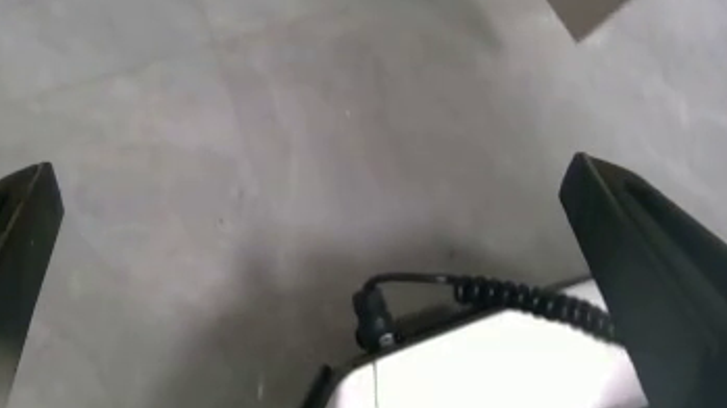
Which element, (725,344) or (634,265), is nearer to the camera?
(725,344)

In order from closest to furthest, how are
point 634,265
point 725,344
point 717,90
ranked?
point 725,344 < point 634,265 < point 717,90

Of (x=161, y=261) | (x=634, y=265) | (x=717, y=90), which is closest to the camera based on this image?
(x=634, y=265)

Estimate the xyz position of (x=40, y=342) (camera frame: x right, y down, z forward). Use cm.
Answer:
(-32.6, 14.0, 65.1)

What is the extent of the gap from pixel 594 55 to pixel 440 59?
184 millimetres

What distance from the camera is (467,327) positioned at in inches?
19.07

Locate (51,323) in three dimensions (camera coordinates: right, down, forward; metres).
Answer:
(-0.318, 0.122, 0.657)

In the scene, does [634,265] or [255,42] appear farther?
[255,42]

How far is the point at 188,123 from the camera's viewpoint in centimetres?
72.6

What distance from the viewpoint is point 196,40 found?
2.427ft

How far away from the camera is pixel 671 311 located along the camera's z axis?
0.117 m

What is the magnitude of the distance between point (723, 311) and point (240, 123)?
0.662 metres

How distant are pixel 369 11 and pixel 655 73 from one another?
0.342 meters

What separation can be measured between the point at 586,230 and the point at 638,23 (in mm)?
792

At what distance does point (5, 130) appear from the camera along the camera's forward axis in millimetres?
684

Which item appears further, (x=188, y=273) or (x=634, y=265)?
(x=188, y=273)

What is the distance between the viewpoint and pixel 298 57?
763mm

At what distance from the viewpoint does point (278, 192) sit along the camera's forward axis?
730 millimetres

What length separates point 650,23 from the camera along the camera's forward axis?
863 millimetres

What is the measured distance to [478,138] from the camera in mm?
791

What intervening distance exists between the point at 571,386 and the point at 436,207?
0.300 meters

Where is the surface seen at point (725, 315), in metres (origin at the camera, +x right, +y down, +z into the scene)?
(0.053, 0.017, 0.110)

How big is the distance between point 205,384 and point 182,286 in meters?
0.102
